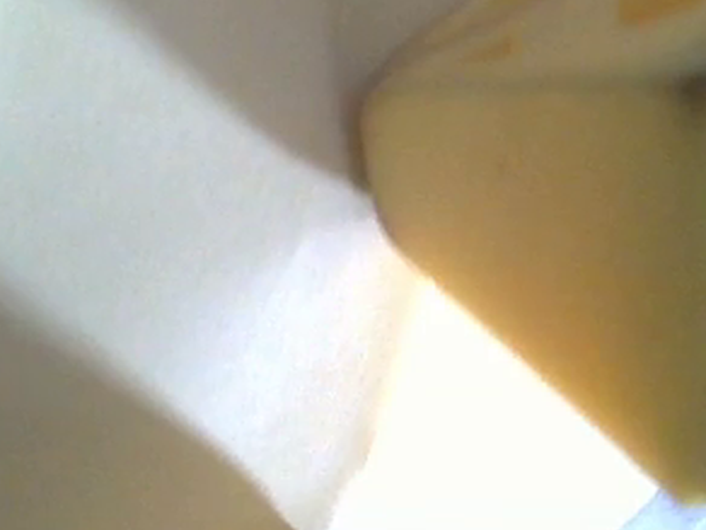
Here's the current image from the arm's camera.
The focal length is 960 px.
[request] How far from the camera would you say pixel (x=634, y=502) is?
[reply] 4.9in
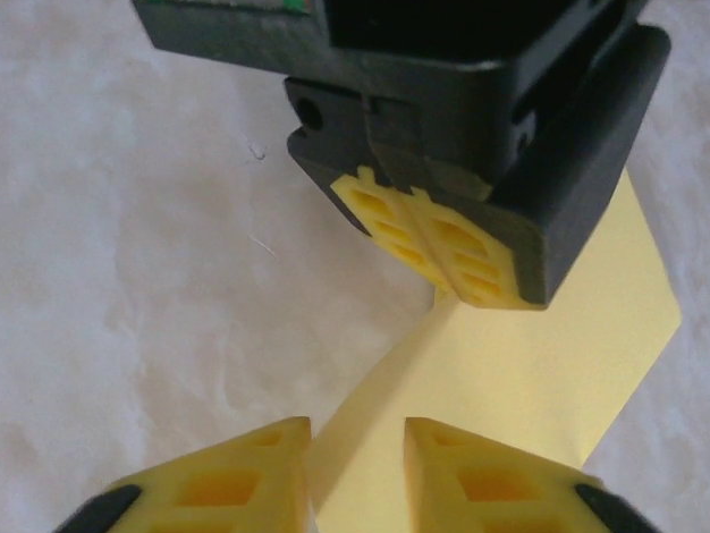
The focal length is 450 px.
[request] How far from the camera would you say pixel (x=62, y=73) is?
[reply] 5.0in
